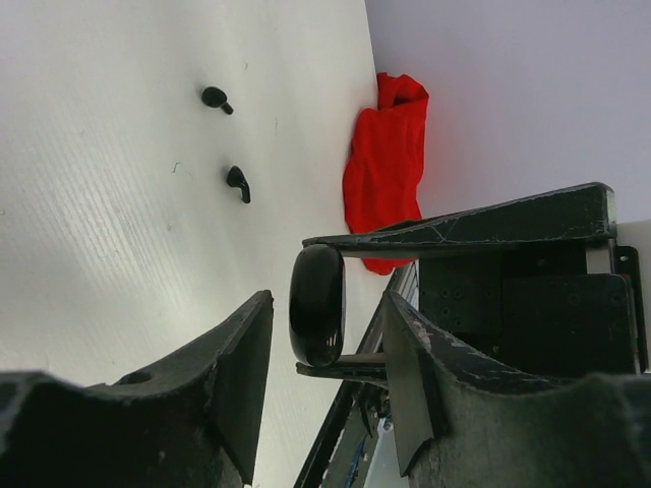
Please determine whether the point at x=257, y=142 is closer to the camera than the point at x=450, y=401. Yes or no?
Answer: no
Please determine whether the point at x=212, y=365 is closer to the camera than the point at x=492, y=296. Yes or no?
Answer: yes
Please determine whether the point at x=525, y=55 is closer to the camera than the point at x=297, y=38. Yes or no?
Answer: no
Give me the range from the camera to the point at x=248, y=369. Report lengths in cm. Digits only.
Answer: 9.7
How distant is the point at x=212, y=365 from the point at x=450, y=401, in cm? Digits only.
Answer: 4.6
